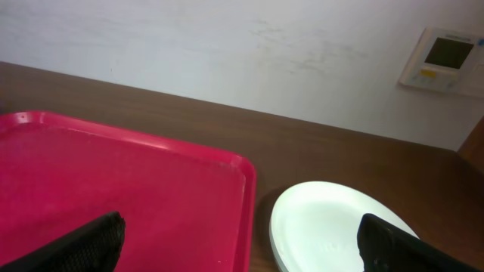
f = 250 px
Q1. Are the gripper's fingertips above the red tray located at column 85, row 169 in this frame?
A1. Nope.

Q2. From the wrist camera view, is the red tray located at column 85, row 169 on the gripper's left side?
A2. Yep

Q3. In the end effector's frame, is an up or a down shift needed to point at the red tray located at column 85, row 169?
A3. Down.

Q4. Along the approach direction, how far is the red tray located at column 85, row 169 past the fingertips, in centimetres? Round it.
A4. 21 cm forward.

